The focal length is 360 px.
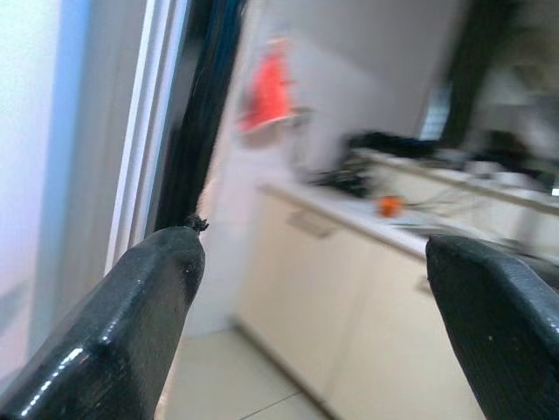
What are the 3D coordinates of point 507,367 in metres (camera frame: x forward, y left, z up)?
(0.069, -0.044, -0.030)

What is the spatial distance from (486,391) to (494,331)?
0.042 ft

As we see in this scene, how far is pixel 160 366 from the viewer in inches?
2.92

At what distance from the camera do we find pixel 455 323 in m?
0.086

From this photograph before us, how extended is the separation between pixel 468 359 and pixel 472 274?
20 millimetres

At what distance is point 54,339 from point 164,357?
2.4 centimetres

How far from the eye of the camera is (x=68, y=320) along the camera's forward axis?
60mm

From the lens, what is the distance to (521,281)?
6.8cm

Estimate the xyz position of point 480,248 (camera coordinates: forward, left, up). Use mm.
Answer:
(83, -47, -8)

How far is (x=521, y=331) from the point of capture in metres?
0.065

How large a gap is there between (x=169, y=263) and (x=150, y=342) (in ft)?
0.053

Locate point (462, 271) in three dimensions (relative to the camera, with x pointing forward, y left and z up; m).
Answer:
(0.082, -0.042, -0.014)

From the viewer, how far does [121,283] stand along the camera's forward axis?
6.6cm

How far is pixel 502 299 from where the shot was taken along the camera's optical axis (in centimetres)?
6.9

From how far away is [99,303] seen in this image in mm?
62

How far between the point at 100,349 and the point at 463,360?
0.252 feet

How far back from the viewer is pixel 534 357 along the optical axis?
0.062 metres
